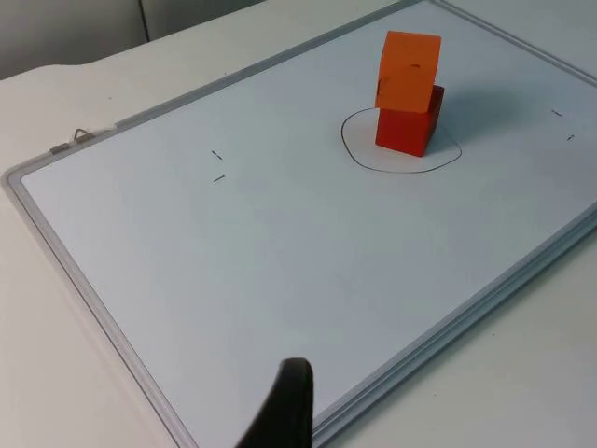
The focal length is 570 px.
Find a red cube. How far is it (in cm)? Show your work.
Position in the image: (403, 131)
Edges: (380, 110), (436, 123)
Size in pixels = sqrt((436 - 380)**2 + (123 - 110)**2) = 57 px
True size ~ 5.9 cm
Distance = focal length * true size / size in pixels = 570 * 5.9 / 57 = 59.0 cm
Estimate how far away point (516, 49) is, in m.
0.704
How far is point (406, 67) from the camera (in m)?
0.502
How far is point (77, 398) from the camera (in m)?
0.415
